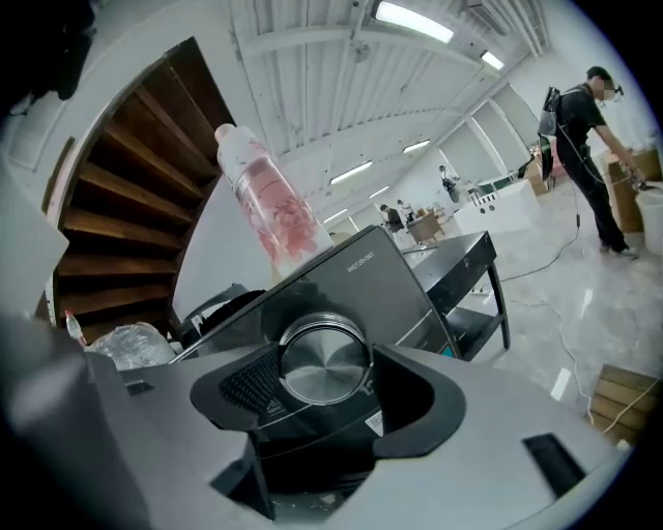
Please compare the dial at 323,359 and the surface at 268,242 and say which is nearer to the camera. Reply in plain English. Looking at the dial at 323,359 and the surface at 268,242, what sits nearer the lens is the dial at 323,359.
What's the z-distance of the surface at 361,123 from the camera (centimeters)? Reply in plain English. From where the picture was taken, the surface at 361,123 is about 218cm away.
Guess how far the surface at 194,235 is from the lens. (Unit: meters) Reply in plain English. The range from the camera to the surface at 194,235 is 1.31m.
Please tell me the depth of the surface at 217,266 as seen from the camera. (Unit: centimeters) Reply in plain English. The camera is separated from the surface at 217,266 by 138cm.
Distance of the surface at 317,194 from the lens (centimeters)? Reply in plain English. The surface at 317,194 has a depth from the camera of 396cm.
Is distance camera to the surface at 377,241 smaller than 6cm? No
